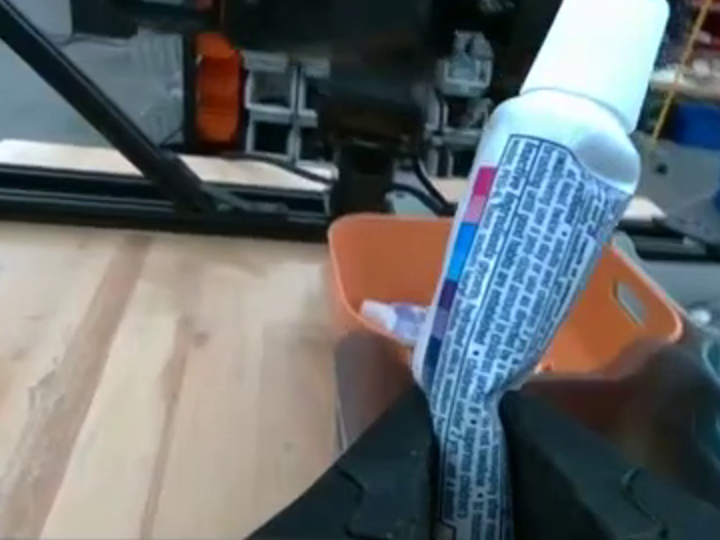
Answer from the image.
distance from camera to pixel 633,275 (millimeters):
419
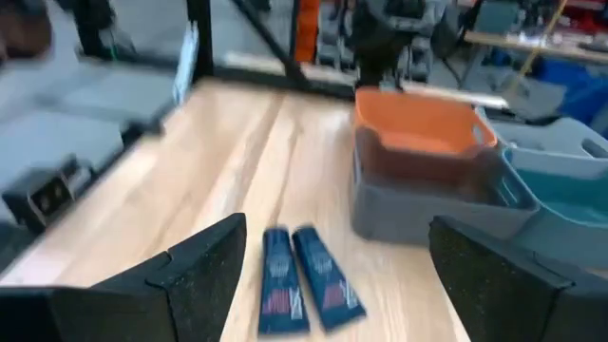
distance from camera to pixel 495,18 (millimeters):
1835
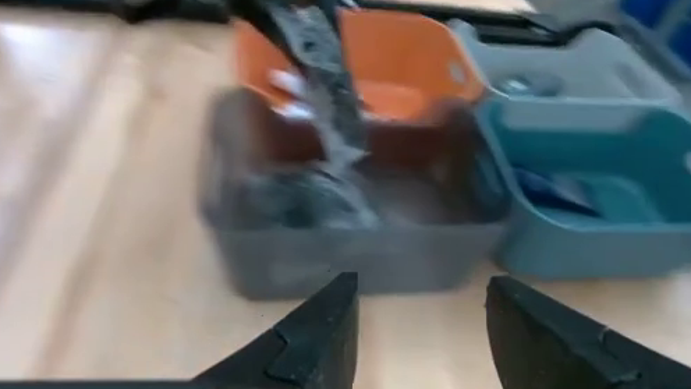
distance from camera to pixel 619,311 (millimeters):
322
